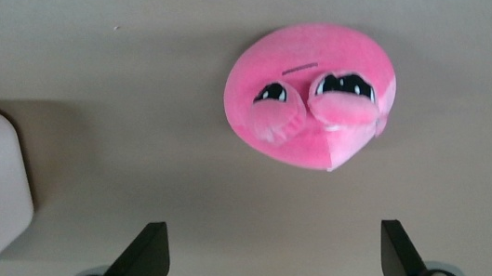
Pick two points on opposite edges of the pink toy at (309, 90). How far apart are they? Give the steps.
True size ≈ 15.1 cm
Edge pixels: (286, 162), (332, 24)
Size in pixels = √((332 − 286)² + (162 − 24)²) = 145 px
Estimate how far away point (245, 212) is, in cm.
51.4
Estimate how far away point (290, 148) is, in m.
0.339
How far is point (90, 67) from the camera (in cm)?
47.2
